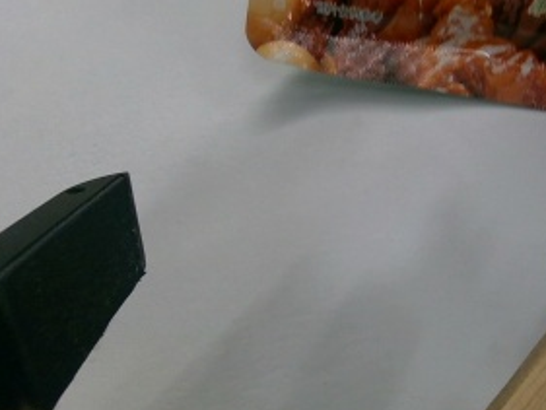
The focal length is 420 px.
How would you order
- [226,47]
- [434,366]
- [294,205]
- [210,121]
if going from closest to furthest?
[434,366] → [294,205] → [210,121] → [226,47]

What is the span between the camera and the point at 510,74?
0.516 feet

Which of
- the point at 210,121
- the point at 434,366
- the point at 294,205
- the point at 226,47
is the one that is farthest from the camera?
the point at 226,47

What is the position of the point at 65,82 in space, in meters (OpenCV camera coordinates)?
(-0.095, -0.057, 0.204)

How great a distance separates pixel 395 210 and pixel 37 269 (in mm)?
114

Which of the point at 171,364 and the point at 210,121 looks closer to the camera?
the point at 171,364

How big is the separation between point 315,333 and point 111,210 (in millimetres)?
80

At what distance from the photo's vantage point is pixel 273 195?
15.8cm

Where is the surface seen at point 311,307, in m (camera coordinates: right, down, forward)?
(0.013, 0.033, 0.136)

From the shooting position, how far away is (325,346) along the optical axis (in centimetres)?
13.0

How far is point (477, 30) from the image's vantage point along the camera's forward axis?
6.13 inches

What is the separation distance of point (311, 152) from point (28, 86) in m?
0.139

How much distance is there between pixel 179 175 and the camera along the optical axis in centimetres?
16.9

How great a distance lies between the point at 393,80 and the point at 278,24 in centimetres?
5.0

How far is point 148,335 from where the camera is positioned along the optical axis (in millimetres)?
141

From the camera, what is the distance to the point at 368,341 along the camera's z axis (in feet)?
0.421

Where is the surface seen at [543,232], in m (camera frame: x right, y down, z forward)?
(0.092, 0.009, 0.135)

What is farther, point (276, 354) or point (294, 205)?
point (294, 205)

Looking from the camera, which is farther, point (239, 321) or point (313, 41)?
point (313, 41)

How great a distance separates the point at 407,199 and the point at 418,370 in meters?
0.058

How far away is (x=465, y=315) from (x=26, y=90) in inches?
8.21

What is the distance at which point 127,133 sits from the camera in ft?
0.601

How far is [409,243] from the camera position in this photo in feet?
0.461
